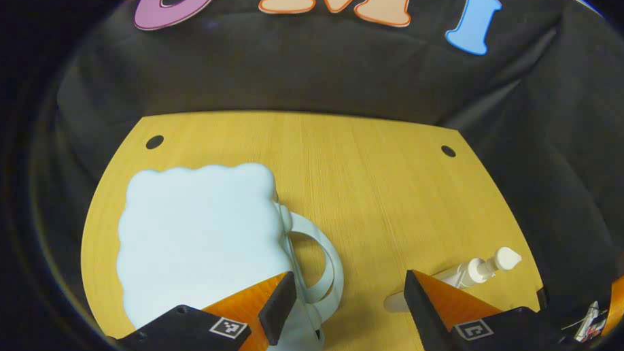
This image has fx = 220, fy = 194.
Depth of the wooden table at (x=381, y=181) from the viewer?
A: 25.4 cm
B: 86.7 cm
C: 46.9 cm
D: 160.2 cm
C: 46.9 cm
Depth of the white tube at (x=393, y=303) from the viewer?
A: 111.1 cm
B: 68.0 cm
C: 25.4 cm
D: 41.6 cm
C: 25.4 cm
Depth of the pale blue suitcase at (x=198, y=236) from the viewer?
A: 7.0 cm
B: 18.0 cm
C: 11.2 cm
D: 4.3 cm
B: 18.0 cm
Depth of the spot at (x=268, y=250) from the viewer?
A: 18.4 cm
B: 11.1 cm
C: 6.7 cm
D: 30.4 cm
A: 18.4 cm
